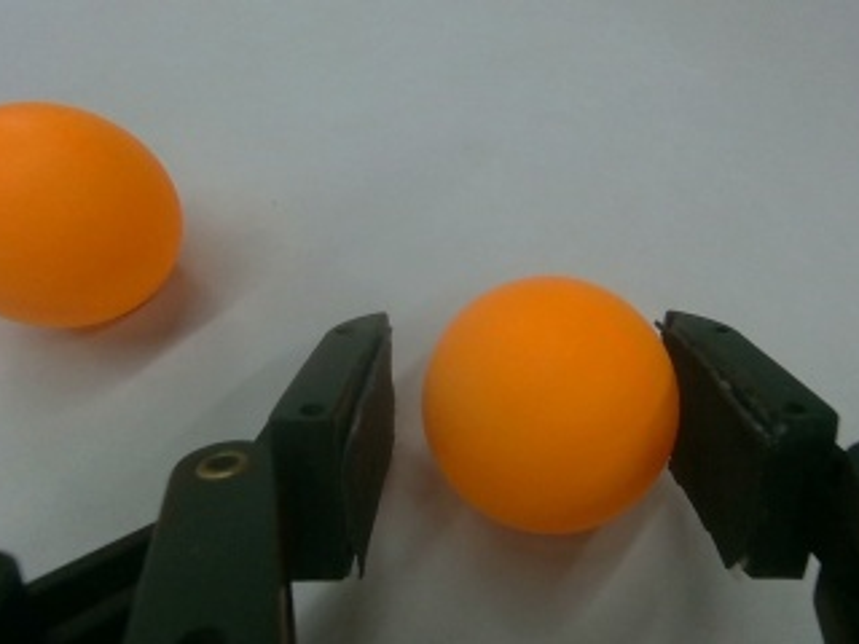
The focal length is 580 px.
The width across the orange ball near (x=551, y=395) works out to 1.3 inches.
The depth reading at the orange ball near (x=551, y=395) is 2.7 inches.
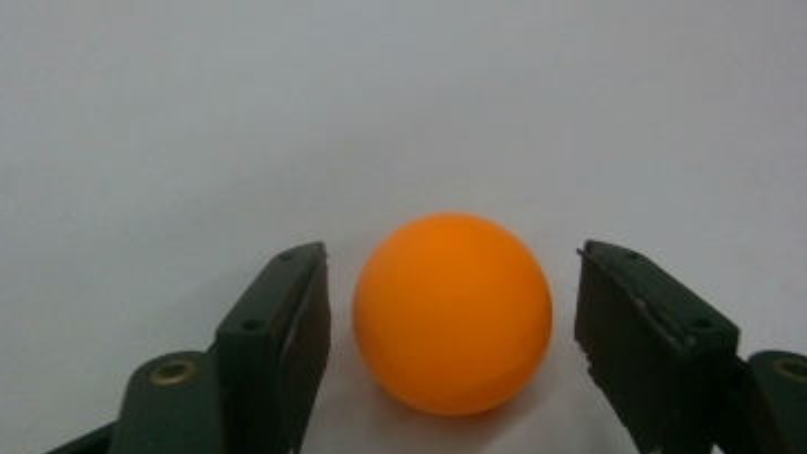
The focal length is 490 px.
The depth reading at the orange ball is 3.3 inches.
